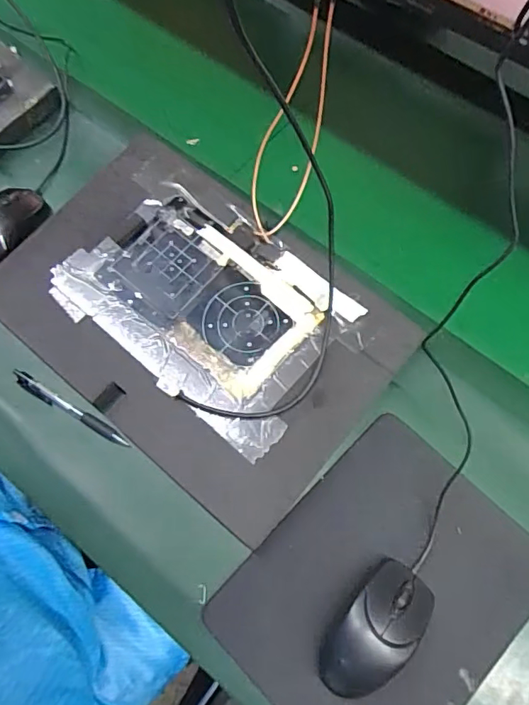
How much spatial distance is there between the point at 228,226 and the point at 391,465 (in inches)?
11.44

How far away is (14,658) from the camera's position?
318 millimetres

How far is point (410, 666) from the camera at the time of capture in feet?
1.385

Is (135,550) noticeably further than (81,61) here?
No

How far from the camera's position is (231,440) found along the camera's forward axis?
0.459 m

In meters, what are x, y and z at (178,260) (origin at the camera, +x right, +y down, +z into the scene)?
(-0.088, -0.094, 0.515)

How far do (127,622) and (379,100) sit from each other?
73.1 cm

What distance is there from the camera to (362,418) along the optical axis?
475mm

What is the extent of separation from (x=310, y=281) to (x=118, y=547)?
1.018 ft

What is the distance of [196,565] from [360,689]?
0.164m

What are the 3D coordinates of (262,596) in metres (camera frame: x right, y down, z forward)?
(-0.002, 0.214, 0.441)

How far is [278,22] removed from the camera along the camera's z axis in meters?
0.666

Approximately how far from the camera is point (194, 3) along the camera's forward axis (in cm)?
71.3

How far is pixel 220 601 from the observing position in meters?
0.441

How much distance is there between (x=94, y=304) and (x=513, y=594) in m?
0.467

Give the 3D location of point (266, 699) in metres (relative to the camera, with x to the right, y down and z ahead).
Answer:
(0.001, 0.289, 0.417)

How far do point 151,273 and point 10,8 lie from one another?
403mm

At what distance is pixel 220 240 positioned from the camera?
523 millimetres

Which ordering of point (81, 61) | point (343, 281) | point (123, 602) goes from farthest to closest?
1. point (81, 61)
2. point (123, 602)
3. point (343, 281)

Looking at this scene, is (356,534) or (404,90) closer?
(356,534)

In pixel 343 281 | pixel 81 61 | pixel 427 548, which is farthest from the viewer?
pixel 81 61

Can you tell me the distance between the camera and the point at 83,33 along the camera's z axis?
2.126 feet
